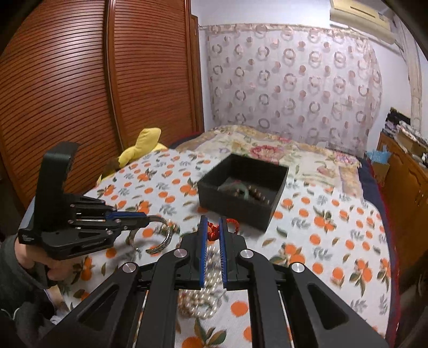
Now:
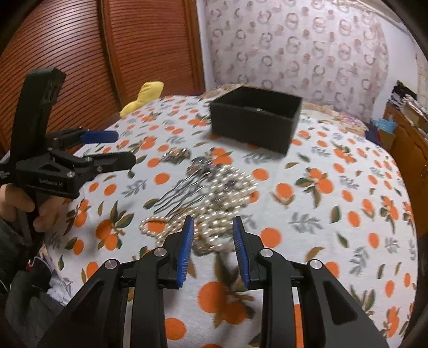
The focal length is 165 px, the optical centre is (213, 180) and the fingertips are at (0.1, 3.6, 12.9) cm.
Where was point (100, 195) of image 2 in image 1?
[102, 256]
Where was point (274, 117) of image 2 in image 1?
[255, 204]
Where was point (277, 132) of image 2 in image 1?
[257, 215]
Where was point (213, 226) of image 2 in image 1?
[194, 299]
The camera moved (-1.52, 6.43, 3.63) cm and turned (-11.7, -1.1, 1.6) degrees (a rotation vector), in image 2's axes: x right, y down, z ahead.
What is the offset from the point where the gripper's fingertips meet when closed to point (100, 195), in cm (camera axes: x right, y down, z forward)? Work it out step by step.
In image 1: (102, 256)
Lens distortion: too large to triangulate
Estimated depth: about 19.4 cm
Right of the camera: about -16.1 cm
Down from the camera: about 2.1 cm
Offset = (right, down, depth) - fingertips = (-16.1, 2.1, 19.4) - (0.1, 3.6, 12.9) = (-16.2, -1.5, 6.5) cm
Between the fingers? no
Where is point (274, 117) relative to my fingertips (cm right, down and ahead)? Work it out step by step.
In image 1: (255, 204)
Lens distortion: too large to triangulate
Estimated depth: about 18.8 cm
Right of the camera: about 7.8 cm
Down from the camera: about -8.0 cm
Offset = (right, down, depth) - fingertips = (7.8, -8.0, 18.8) - (0.1, 3.6, 12.9) = (7.7, -11.6, 5.9) cm
Between the fingers? no
